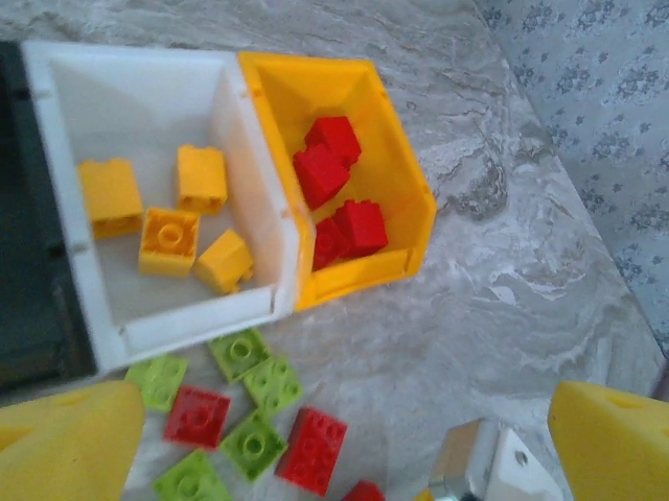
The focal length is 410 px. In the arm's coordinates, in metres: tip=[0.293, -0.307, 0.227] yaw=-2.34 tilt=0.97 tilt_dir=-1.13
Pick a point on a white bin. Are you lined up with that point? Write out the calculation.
White bin: at (108, 101)
Where the gripper would land if lowered straight down: (204, 426)
Error right in the picture ≈ -0.093 m
Error up in the picture ≈ 0.194 m
Picture right, in the arm's axes = (cos(yaw), sin(yaw)) = (cos(-2.34), sin(-2.34)) = (-0.696, -0.718)
Picture up, in the arm's axes = (-sin(yaw), cos(yaw)) = (0.718, -0.696)
Move = error right · picture right + error up · picture up = -0.093 · (-0.696, -0.718) + 0.194 · (0.718, -0.696) = (0.204, -0.068) m
Goal = tip + move = (0.293, -0.307) + (0.204, -0.068) = (0.497, -0.375) m
Length of the move = √(0.204² + (-0.068)²) = 0.215 m
Lined up (within 0.02 m)? 0.215 ≥ 0.02, so no
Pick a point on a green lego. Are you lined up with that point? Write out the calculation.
Green lego: at (254, 444)
Where the gripper would land if lowered straight down: (204, 426)
Error right in the picture ≈ 0.033 m
Error up in the picture ≈ -0.010 m
Picture right, in the arm's axes = (cos(yaw), sin(yaw)) = (cos(-2.34), sin(-2.34)) = (-0.696, -0.718)
Picture up, in the arm's axes = (-sin(yaw), cos(yaw)) = (0.718, -0.696)
Move = error right · picture right + error up · picture up = 0.033 · (-0.696, -0.718) + (-0.010) · (0.718, -0.696) = (-0.030, -0.017) m
Goal = tip + move = (0.293, -0.307) + (-0.030, -0.017) = (0.263, -0.324) m
Length of the move = √((-0.030)² + (-0.017)²) = 0.034 m
Lined up (within 0.02 m)? 0.034 ≥ 0.02, so no
